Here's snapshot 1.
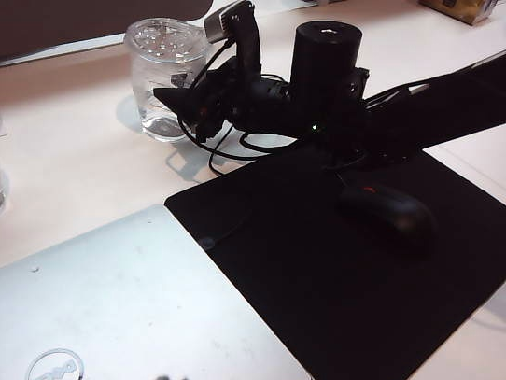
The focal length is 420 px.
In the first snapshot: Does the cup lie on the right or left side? left
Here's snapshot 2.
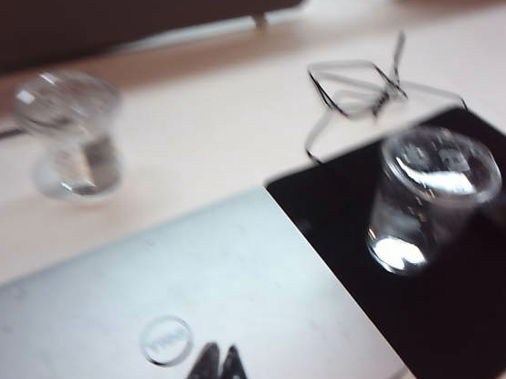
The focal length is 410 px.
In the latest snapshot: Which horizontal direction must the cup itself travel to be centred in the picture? left
